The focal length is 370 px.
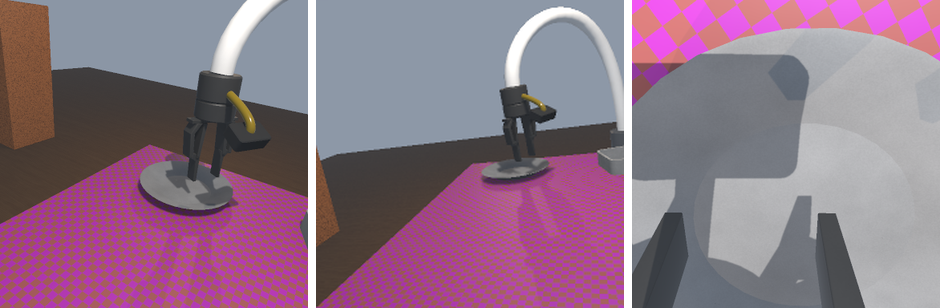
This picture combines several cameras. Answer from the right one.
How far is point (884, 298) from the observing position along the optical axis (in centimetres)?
19.8

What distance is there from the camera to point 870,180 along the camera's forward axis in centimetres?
17.1

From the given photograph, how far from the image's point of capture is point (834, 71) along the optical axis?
0.455 ft

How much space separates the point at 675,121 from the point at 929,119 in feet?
0.334

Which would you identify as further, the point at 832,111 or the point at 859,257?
the point at 859,257

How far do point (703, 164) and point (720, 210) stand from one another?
0.027 metres

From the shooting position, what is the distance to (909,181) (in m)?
0.172

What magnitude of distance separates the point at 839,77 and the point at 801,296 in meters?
0.125

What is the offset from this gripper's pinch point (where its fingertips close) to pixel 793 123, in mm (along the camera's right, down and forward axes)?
(17, -44, 21)

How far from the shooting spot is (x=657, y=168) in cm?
15.8

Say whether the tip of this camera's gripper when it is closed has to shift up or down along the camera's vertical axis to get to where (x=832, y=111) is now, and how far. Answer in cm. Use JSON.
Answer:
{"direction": "up", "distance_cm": 4.9}

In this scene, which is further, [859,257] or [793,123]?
[859,257]

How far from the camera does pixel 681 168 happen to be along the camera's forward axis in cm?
16.3

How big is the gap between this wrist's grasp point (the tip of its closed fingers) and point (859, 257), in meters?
0.077

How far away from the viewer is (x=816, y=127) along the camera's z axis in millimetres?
160

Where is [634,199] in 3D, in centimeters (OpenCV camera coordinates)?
(-6.8, 2.0, 16.2)

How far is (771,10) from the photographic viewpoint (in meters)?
0.143

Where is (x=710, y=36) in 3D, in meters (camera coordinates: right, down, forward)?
(-0.031, -0.048, 0.147)

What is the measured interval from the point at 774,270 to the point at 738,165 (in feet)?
0.212

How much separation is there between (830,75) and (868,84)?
15 millimetres

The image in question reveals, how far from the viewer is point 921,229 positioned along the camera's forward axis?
7.16 inches

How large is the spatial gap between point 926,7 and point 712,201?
0.407 feet

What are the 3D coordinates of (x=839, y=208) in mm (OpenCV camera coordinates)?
(26, 27, 178)
